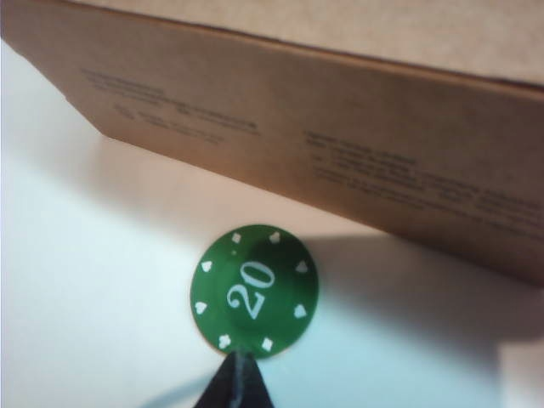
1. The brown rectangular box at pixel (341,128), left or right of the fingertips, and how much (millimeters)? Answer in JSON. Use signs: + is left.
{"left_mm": -21}
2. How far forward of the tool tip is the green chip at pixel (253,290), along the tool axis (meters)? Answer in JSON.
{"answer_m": 0.021}
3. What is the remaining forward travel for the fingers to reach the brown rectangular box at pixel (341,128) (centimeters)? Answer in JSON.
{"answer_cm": 0.8}
